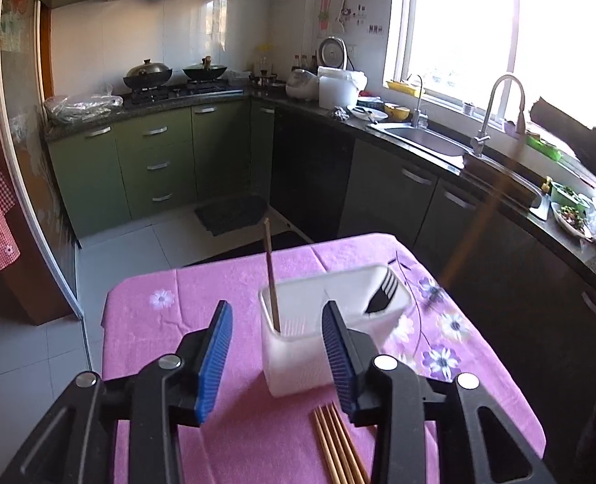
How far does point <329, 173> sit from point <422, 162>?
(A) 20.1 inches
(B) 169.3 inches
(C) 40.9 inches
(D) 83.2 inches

(A)

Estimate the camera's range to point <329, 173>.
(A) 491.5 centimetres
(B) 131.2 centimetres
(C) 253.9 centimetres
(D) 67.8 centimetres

(B)

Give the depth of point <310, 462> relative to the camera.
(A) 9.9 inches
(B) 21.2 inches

(A)

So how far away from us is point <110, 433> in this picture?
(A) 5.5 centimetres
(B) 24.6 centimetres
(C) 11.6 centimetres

(A)

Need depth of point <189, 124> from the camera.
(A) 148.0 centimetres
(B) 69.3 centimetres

(A)

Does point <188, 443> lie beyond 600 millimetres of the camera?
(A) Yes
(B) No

(B)

